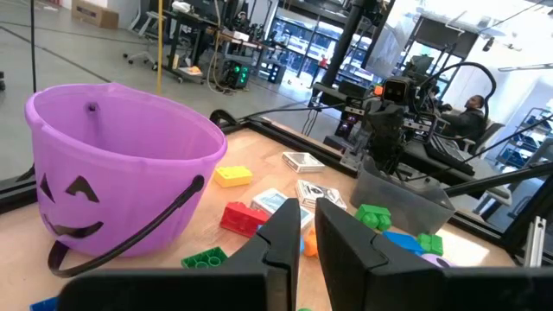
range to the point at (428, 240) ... 50.4 cm
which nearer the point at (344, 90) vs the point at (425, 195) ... The point at (425, 195)
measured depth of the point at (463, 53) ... 476.9 cm
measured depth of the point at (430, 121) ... 51.9 cm
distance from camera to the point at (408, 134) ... 57.6 cm
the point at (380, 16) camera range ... 115.9 cm
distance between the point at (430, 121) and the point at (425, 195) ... 20.3 cm
